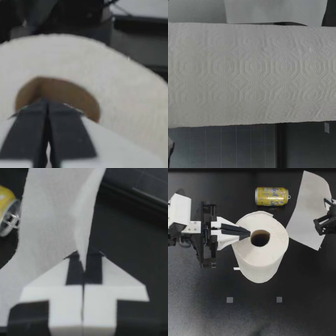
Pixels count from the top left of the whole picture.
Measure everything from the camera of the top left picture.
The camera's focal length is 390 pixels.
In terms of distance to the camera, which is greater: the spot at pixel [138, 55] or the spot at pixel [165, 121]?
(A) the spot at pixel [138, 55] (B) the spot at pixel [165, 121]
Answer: A
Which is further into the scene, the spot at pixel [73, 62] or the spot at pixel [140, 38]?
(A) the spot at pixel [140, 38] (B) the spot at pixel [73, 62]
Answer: A
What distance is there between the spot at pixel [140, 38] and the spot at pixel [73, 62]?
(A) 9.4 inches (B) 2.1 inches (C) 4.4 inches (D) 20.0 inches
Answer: D
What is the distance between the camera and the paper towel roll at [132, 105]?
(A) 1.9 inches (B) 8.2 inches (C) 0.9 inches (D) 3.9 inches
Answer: B
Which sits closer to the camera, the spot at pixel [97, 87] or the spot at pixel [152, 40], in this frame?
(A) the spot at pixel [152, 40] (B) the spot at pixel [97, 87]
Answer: B
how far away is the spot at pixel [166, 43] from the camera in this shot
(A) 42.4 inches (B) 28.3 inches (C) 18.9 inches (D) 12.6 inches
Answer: B
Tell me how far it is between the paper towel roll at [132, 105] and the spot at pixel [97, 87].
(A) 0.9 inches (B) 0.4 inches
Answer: A
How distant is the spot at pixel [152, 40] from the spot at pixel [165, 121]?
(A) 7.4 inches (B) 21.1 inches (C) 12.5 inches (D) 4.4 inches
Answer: B
